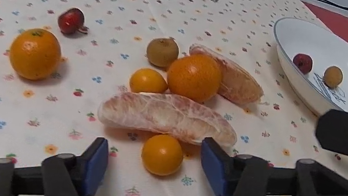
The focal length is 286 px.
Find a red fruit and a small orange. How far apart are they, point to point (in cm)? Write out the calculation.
Red fruit: at (70, 21), depth ≈ 24.5 cm
Small orange: at (162, 154), depth ≈ 16.1 cm
Difference across the image ≈ 12.4 cm
Depth difference = 24.5 - 16.1 = 8.4 cm
Distance = √(difference across the image² + depth difference²) = √(12.4² + 8.4²) = 15.0 cm
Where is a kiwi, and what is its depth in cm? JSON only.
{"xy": [162, 52], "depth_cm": 24.2}
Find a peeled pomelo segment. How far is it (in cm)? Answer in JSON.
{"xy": [167, 113], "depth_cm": 18.3}
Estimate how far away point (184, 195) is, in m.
0.165
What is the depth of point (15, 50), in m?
0.186
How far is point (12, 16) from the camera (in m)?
0.259
